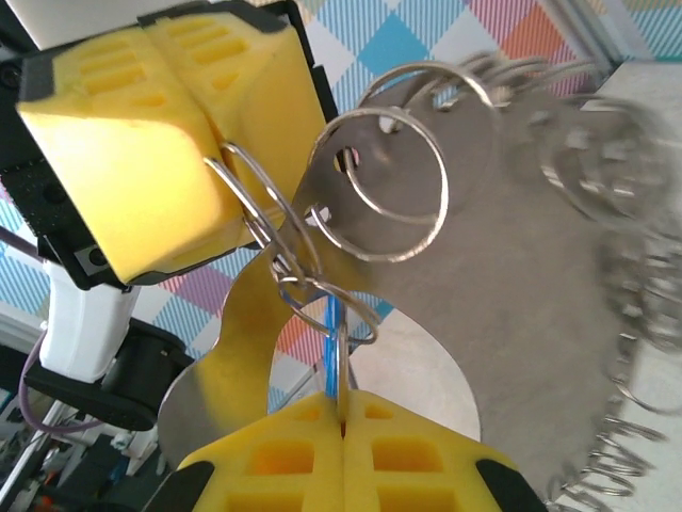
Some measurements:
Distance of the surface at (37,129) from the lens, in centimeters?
6.6
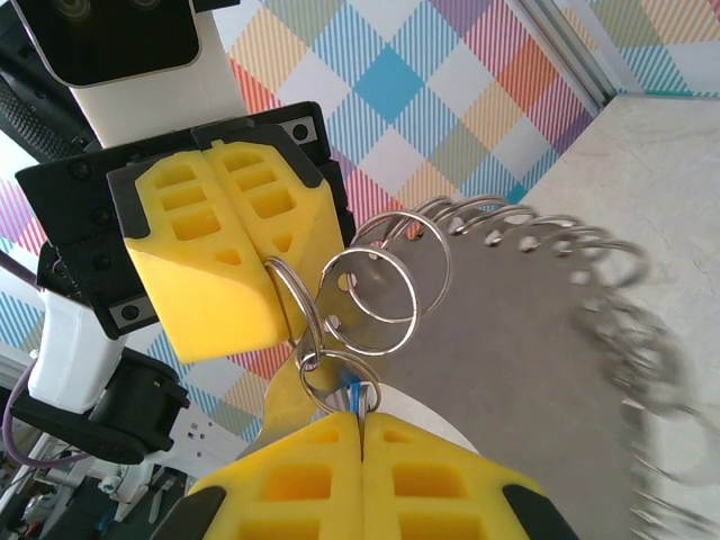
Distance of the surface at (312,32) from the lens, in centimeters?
65.9
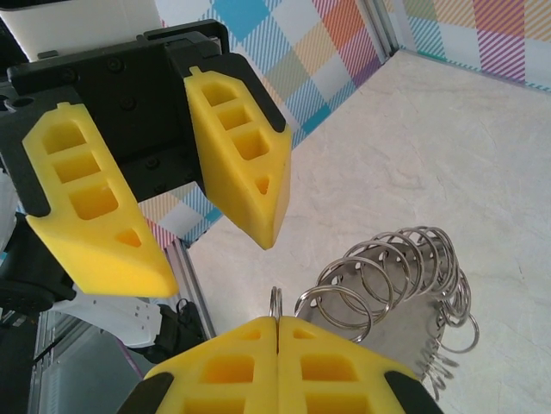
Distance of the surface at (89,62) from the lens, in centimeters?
12.1
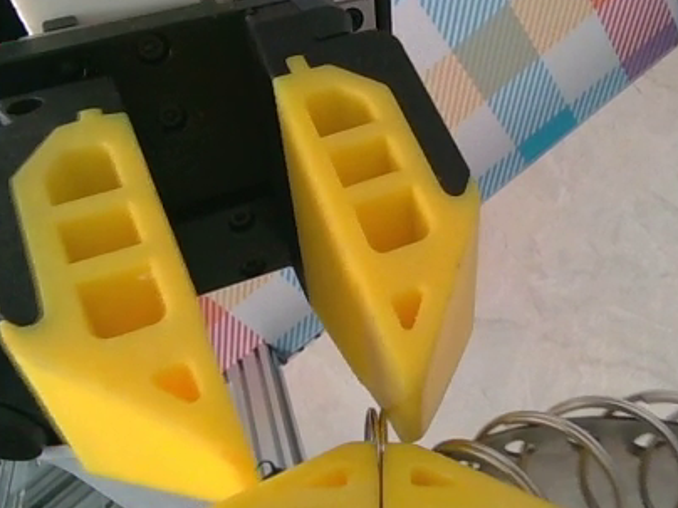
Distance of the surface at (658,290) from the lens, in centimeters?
59.7
